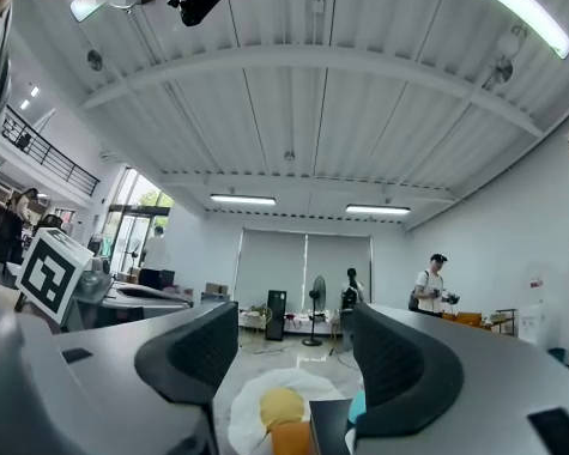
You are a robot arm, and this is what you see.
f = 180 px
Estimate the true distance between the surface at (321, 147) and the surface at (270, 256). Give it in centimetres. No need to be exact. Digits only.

316

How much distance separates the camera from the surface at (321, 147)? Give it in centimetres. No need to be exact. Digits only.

213

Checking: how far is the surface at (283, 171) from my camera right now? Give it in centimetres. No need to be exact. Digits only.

275

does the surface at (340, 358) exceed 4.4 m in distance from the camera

No.

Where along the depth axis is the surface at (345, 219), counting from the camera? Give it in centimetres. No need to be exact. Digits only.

449

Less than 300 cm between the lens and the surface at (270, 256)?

No.

